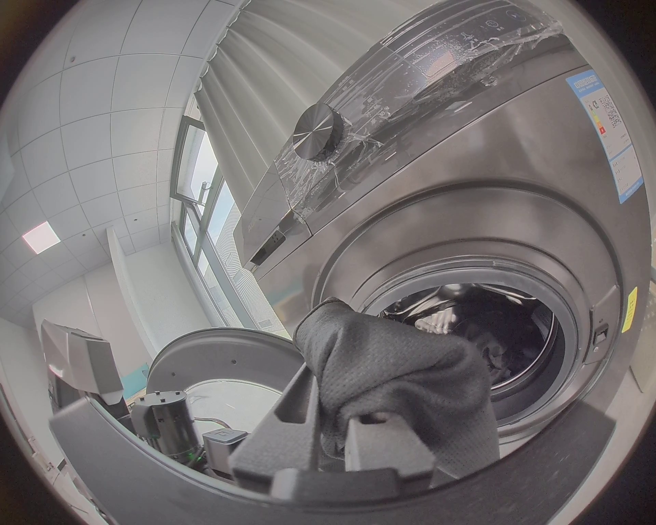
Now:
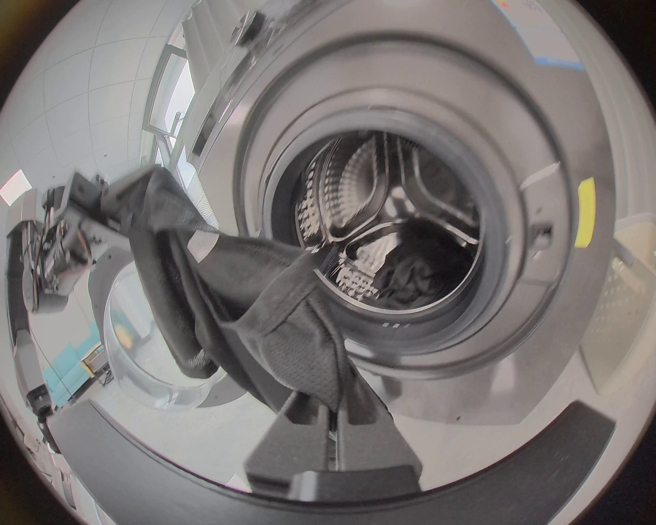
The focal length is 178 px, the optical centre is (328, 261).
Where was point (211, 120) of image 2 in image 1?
[276, 235]
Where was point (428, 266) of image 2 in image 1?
[500, 346]
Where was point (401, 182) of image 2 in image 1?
hidden
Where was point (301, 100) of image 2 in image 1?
[407, 239]
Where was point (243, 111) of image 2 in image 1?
[326, 237]
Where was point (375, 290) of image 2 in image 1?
hidden
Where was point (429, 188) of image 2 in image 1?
hidden
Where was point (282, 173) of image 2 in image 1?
[383, 308]
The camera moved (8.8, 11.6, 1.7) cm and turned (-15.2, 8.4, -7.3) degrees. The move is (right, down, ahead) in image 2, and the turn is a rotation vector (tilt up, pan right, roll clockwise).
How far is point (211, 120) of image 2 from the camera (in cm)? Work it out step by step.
Same point in image 1: (276, 235)
Lens distortion: too large to triangulate
Estimated depth ~ 20.8 cm
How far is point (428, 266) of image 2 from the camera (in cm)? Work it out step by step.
Same point in image 1: (500, 346)
Lens distortion: too large to triangulate
Estimated depth ~ 29.9 cm
